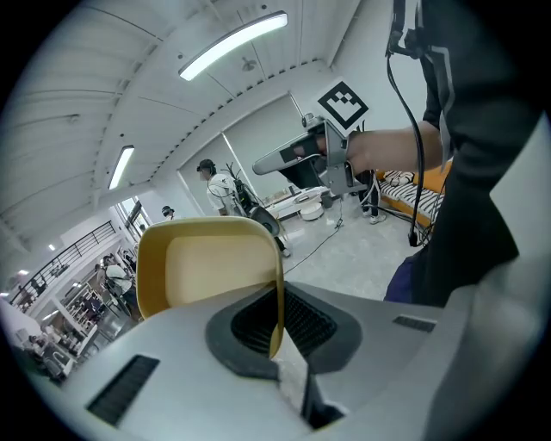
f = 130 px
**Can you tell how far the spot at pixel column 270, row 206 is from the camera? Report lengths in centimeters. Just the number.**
293.6

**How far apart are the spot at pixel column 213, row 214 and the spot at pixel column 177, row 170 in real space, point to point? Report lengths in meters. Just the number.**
1.560

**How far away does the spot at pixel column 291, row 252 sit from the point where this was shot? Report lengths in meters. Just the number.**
1.875

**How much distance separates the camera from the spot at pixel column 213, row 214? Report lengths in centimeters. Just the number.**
343.4

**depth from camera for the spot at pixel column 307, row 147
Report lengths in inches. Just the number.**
7.5

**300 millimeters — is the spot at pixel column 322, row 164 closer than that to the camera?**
Yes

